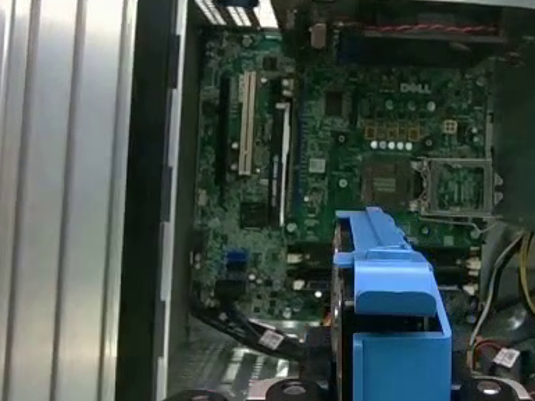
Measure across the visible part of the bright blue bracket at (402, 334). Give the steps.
Actual size ≈ 2.1 cm
Endpoints: (353, 339), (449, 330)
Size in pixels = √((449 − 353)² + (339 − 330)²) = 96 px
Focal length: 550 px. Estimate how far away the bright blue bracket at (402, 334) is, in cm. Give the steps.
Depth = focal length × actual size / size in pixels = 550 × 2.1 / 96 = 12.0 cm
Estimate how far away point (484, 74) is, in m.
0.48
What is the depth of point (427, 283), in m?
0.12
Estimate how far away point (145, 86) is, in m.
0.31
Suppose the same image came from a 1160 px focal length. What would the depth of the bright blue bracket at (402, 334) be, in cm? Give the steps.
Depth = focal length × actual size / size in pixels = 1160 × 2.1 / 96 = 25.4 cm
